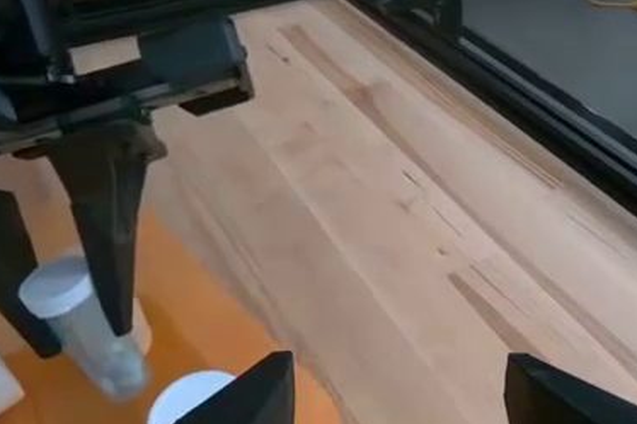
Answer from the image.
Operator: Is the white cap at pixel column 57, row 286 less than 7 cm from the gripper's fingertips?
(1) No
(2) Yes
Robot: 1
